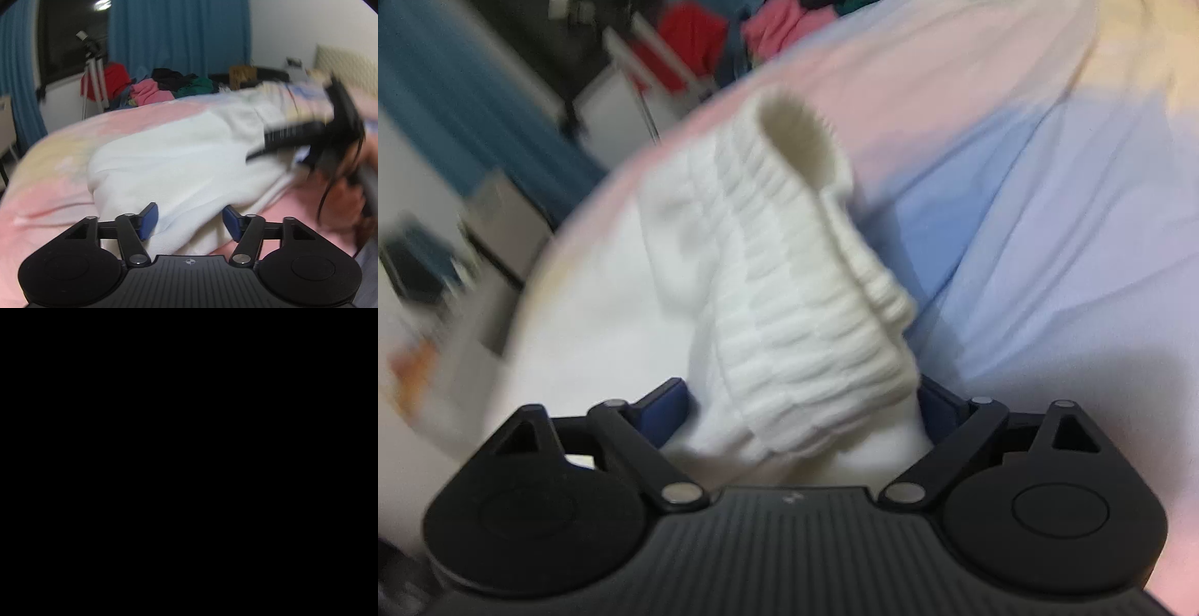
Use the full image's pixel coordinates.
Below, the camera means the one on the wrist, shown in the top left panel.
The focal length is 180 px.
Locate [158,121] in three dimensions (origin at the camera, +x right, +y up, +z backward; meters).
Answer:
(-0.118, 0.150, -0.596)

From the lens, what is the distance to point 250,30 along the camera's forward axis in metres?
1.667

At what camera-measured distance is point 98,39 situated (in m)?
1.259

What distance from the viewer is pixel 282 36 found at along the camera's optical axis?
136.0 cm

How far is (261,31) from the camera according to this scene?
61.93 inches

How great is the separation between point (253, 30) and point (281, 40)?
448 millimetres

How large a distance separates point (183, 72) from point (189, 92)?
548 millimetres

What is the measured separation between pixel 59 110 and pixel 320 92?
7.371 feet

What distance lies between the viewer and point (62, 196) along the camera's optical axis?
0.308 meters

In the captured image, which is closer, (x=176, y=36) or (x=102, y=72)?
(x=102, y=72)

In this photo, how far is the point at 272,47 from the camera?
5.085 ft

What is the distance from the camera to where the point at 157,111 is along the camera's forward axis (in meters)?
0.658

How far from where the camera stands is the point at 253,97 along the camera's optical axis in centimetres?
78.9

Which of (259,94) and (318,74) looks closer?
(259,94)

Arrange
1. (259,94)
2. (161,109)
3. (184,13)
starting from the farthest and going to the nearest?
1. (184,13)
2. (259,94)
3. (161,109)

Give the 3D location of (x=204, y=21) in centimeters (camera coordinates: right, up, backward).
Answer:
(13.3, 155.7, -145.4)

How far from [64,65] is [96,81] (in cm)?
83.2
